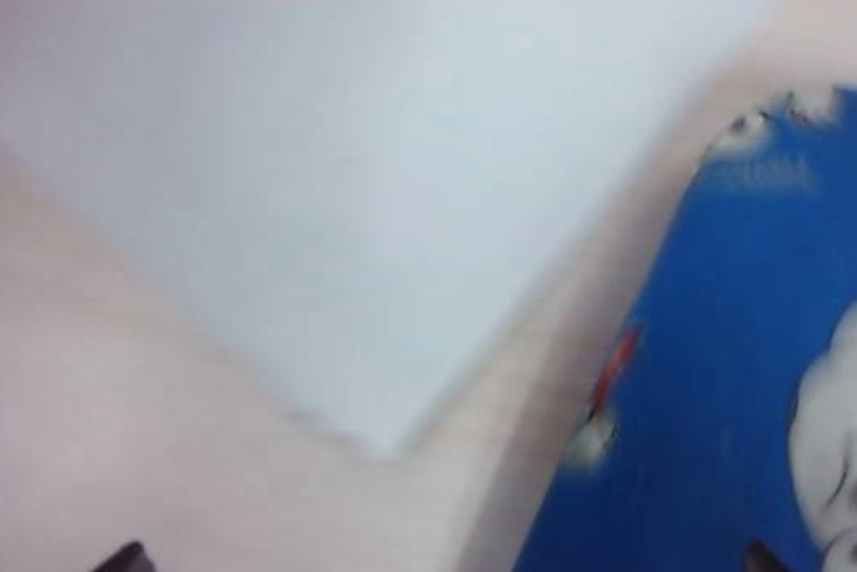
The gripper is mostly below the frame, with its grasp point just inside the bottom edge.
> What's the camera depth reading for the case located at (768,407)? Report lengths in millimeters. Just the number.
132
